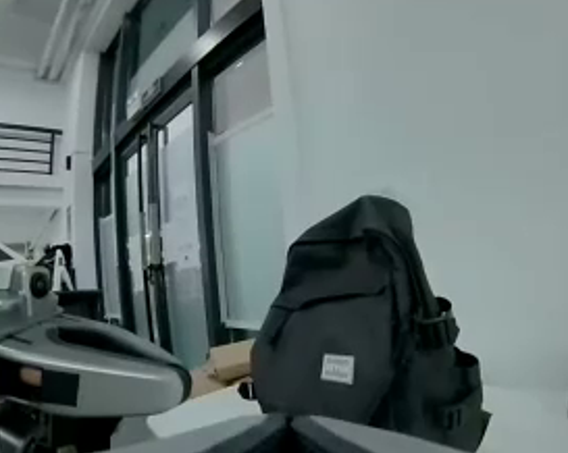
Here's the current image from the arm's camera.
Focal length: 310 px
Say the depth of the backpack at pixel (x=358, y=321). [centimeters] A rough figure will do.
36 centimeters

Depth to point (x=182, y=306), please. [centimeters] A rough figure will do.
219 centimeters

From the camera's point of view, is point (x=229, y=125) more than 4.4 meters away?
nope

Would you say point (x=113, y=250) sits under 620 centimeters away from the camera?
yep

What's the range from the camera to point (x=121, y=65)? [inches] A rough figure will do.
128 inches

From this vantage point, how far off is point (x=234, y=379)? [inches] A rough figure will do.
36 inches

